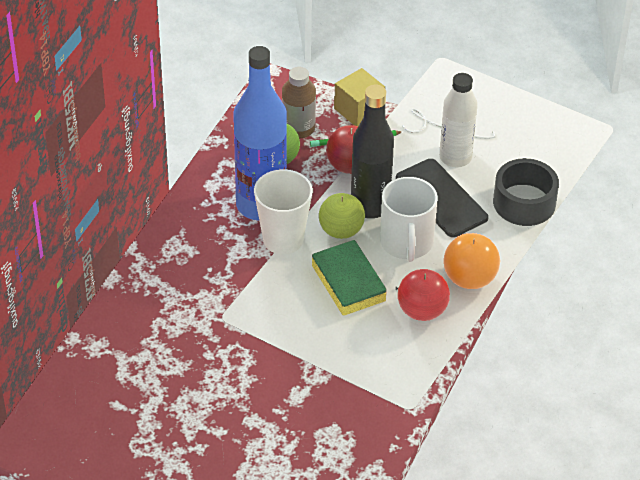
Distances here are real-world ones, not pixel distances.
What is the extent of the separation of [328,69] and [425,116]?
133.9 cm

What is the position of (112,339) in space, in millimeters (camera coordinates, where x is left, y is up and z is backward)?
(292, -140, -2731)

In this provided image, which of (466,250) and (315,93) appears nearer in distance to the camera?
(466,250)

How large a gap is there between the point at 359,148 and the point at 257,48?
0.220 meters

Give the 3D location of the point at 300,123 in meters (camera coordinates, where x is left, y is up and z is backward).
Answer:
(0.030, 0.179, -2.982)

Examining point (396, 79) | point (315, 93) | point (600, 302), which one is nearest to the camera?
point (315, 93)

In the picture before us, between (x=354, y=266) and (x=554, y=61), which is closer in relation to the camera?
(x=354, y=266)

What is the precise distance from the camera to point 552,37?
4.442 m

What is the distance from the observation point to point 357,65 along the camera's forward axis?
4.370 m

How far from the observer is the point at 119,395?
2664 millimetres

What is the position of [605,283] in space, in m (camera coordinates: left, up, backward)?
(-0.580, -0.088, -3.941)

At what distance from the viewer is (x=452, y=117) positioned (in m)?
2.894

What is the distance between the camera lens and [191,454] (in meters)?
2.599

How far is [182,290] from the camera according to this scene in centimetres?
279.4

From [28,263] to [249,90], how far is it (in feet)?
1.698

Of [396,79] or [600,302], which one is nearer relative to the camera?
[600,302]

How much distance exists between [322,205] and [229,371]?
1.000 ft

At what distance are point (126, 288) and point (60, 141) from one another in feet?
1.027

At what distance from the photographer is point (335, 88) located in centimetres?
301.6

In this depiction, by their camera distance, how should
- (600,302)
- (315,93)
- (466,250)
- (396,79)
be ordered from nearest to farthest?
(466,250)
(315,93)
(600,302)
(396,79)

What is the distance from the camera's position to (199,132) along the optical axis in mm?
4218

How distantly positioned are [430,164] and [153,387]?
1.916ft

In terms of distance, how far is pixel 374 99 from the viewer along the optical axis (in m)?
2.733
